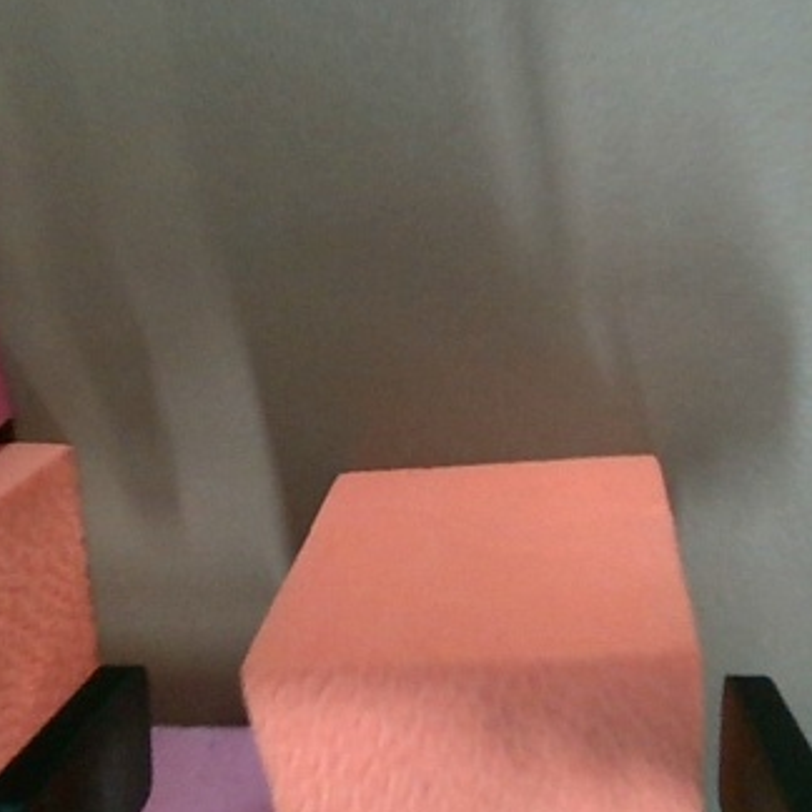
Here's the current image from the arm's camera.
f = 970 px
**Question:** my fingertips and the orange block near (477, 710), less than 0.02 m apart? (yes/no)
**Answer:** No

